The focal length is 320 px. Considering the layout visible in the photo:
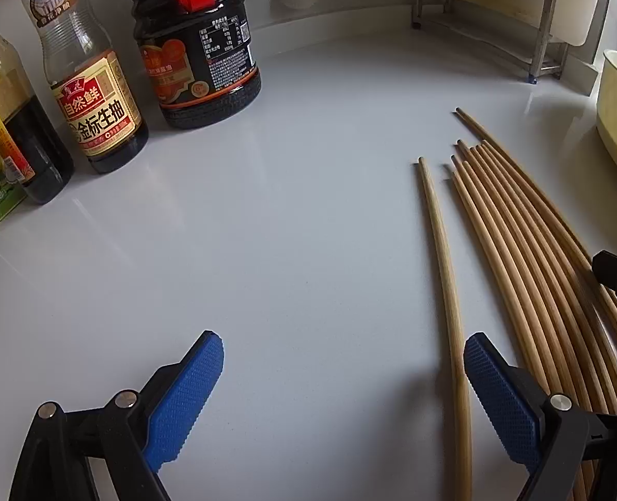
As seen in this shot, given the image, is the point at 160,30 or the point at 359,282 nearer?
the point at 359,282

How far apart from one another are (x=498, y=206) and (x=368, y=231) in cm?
8.0

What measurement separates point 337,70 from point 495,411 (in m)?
0.322

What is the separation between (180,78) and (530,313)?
28.5 cm

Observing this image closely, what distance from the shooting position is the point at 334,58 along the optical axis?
0.313 metres

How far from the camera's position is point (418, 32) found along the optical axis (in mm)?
363

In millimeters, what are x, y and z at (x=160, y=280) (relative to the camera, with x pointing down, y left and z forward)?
(17, 85, 166)

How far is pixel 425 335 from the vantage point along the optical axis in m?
0.129

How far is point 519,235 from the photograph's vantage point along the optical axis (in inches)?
5.70

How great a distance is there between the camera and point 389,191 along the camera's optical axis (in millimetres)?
181

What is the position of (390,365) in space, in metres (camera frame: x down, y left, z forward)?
(0.049, -0.034, 0.124)

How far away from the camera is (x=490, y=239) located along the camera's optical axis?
0.146 metres

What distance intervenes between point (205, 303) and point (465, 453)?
0.139 meters

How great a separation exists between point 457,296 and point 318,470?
0.100 metres

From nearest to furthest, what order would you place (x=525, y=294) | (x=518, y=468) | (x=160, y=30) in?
(x=518, y=468) < (x=525, y=294) < (x=160, y=30)

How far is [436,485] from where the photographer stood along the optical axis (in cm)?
9.1

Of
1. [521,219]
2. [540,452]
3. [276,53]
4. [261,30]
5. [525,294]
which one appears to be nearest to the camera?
[540,452]

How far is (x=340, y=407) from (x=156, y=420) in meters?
0.075

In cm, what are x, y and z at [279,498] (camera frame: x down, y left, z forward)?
(9.8, 1.5, 9.8)

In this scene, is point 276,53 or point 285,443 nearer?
point 285,443

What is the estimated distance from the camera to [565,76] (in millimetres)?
258

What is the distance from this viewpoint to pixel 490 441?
0.315 ft

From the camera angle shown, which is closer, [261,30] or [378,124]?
[378,124]
